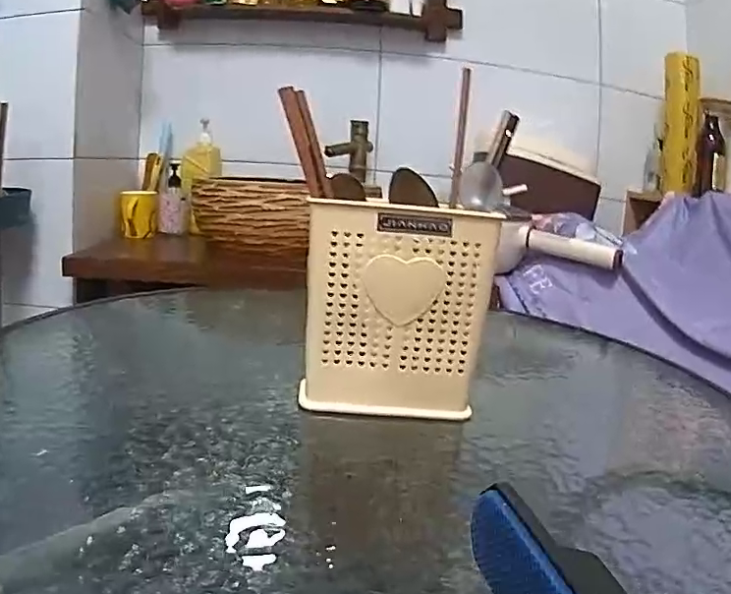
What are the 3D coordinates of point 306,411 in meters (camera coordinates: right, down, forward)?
(-0.044, 0.086, 0.450)

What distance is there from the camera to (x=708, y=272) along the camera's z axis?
1.039 m

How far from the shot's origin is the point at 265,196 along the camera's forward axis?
1044 millimetres

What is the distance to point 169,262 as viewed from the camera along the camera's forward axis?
1.027 meters

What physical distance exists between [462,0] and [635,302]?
0.884 meters

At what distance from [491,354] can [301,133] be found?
1.075 feet

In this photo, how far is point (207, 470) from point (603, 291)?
86.0cm

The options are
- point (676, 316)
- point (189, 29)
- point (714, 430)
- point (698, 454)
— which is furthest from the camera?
point (189, 29)

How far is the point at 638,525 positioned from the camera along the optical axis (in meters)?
0.324

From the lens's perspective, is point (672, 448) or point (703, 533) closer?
point (703, 533)

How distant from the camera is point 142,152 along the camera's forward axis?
4.625 feet

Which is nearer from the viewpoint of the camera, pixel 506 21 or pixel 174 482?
pixel 174 482

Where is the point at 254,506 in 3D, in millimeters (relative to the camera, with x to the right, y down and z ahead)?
(-57, 114, 309)

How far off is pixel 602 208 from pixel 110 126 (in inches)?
49.32

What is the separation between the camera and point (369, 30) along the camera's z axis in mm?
1405

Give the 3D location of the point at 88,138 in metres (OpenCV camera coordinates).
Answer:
(-0.546, -0.329, 1.097)

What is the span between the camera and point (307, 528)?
297 millimetres

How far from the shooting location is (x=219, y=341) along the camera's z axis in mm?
596

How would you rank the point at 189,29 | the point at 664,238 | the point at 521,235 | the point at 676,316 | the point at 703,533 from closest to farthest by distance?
the point at 703,533
the point at 676,316
the point at 521,235
the point at 664,238
the point at 189,29

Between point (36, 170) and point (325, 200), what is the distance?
881 millimetres

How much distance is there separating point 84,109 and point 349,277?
2.948 ft

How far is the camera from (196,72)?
1393 mm

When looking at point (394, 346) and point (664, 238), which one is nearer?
point (394, 346)
